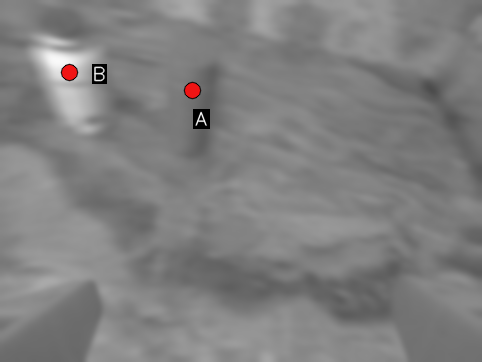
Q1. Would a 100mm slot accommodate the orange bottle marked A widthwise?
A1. yep

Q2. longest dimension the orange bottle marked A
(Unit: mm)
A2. It's 117mm long.

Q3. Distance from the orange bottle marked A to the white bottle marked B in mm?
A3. Roughly 103mm in a straight line.

